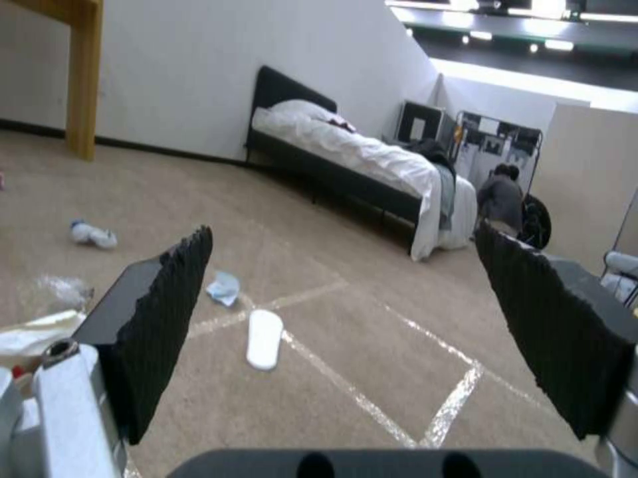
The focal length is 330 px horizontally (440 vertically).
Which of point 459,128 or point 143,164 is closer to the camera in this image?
point 143,164

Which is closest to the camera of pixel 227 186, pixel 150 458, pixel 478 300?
pixel 150 458

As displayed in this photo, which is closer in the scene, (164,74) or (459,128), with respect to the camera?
(164,74)

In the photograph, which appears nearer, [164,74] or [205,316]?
[205,316]

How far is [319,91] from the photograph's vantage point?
13.921 feet

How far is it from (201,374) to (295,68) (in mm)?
3473

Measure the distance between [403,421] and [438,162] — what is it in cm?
220.4

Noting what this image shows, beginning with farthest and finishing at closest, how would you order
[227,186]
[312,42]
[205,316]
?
[312,42] > [227,186] > [205,316]

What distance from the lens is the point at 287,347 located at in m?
0.984

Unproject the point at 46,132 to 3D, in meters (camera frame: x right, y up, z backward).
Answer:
(-1.836, 0.531, -2.154)

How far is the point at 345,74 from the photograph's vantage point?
4582 millimetres

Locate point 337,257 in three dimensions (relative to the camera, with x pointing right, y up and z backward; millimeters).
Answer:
(105, -83, -1881)

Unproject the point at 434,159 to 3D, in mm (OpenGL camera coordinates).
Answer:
(962, 500, -2718)

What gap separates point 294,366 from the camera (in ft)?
3.024

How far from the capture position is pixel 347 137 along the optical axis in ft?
9.261

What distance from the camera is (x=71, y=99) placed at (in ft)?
6.900

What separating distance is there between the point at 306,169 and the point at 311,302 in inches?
74.73

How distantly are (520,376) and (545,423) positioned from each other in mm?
242

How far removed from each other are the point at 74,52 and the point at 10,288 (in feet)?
5.788

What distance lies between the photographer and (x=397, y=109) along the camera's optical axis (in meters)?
6.154

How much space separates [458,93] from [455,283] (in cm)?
563.4

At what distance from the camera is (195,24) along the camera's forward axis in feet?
9.018

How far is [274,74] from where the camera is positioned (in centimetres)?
354.2
